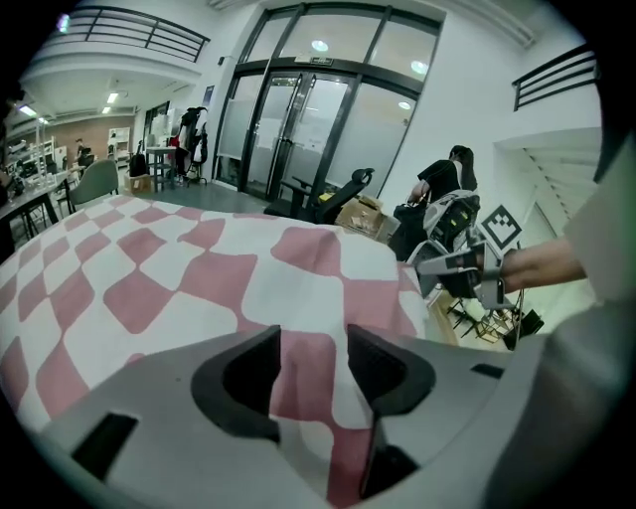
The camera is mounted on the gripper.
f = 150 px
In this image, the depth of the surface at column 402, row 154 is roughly 64.1 in.
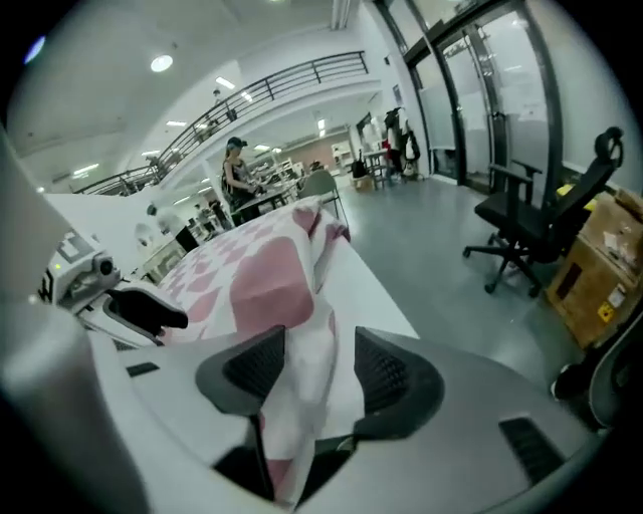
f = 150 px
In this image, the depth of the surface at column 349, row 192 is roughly 138.6 in.
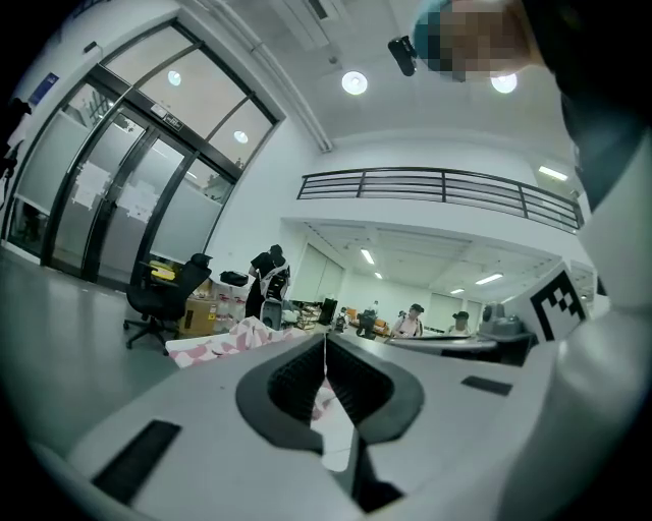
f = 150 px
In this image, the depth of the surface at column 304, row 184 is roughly 147.6 in.
